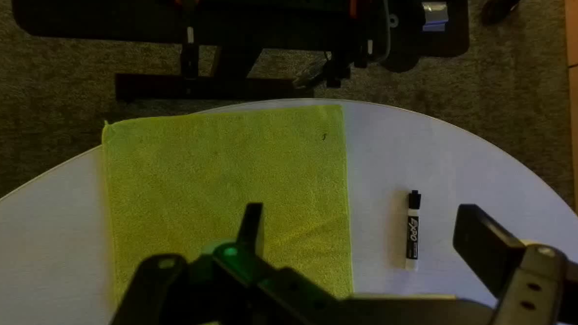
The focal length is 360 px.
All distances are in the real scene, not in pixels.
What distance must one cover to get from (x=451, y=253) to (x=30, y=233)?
0.577m

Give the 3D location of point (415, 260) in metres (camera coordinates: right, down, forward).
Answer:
(0.193, 0.150, 0.544)

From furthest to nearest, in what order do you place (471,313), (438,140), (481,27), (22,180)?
(481,27)
(22,180)
(438,140)
(471,313)

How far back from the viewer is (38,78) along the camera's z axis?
107.0 cm

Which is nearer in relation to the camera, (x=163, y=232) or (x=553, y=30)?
(x=163, y=232)

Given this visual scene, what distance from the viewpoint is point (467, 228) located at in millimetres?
149

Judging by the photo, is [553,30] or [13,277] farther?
[553,30]

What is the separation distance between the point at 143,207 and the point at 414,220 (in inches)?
15.19

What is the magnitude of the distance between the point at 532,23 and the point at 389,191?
4.895 feet

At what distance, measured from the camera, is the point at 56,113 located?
1078mm

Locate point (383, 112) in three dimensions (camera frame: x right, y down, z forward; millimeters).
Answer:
(141, -75, 532)

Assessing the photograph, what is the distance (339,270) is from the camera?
0.514 metres

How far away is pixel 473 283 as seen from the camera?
1.849 feet

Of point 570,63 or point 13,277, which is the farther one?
point 570,63

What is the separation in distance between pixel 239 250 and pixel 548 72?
189.0cm

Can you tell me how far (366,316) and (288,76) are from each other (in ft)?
3.967

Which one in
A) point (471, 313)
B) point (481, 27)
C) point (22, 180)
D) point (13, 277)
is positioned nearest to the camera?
point (471, 313)

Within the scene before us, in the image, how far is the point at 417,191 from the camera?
0.544m

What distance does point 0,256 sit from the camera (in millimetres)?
413

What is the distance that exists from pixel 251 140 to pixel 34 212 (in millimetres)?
268

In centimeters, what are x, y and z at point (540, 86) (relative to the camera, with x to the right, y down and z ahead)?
(109.1, -33.1, 154.6)

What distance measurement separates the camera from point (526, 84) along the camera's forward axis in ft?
5.023

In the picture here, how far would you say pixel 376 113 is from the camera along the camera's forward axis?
1.738ft
